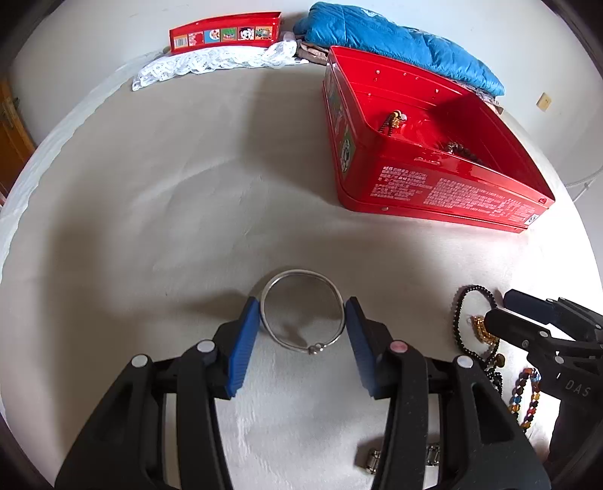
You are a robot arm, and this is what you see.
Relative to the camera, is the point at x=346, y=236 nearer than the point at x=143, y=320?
nope
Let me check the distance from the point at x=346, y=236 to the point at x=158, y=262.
0.128 m
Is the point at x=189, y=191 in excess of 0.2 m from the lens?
nope
